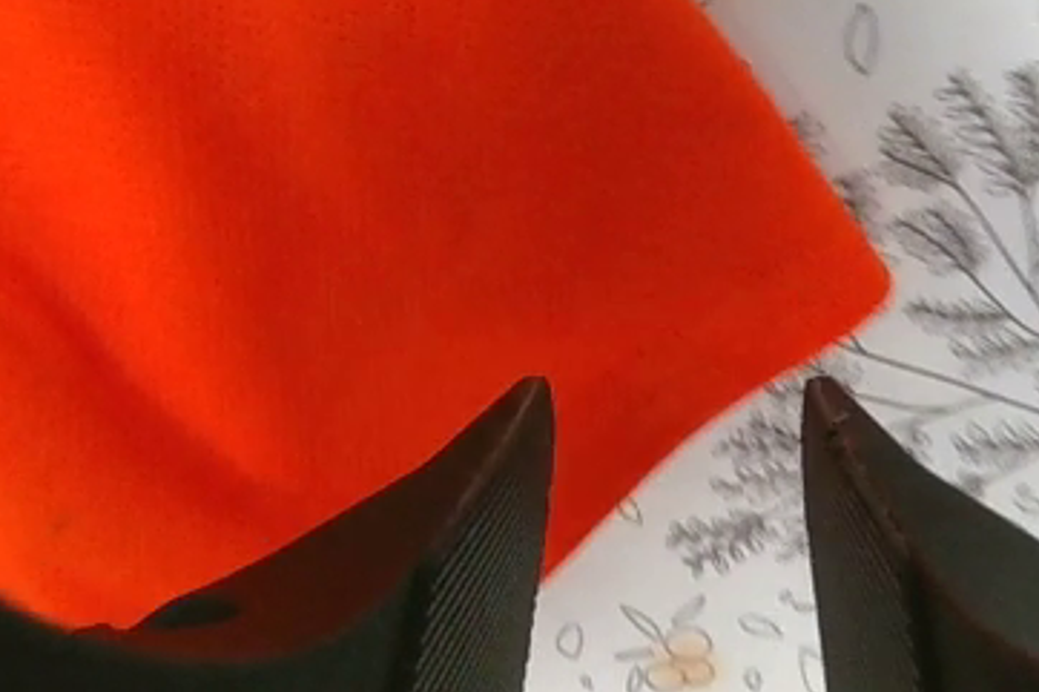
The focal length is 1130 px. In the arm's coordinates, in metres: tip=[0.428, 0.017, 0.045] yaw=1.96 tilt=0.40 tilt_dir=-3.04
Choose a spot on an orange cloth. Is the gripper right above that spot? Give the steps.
Orange cloth: pixel (239, 99)
Spot straight below the gripper: (656, 304)
Offset right in the image ≈ -0.055 m
Offset up in the image ≈ 0.035 m
Image right, in the arm's axes = (cos(yaw), sin(yaw)) = (cos(1.96), sin(1.96)) = (-0.379, 0.925)
Image up, in the arm's axes = (-sin(yaw), cos(yaw)) = (-0.925, -0.379)
Move = offset right × image right + offset up × image up = -0.055 × (-0.379, 0.925) + 0.035 × (-0.925, -0.379) = (-0.012, -0.064) m
New position = tip + move = (0.428, 0.017) + (-0.012, -0.064) = (0.416, -0.047) m
Length of the move = √((-0.012)² + (-0.064)²) = 0.065 m
Lined up (within 0.02 m)? 0.065 ≥ 0.02, so no
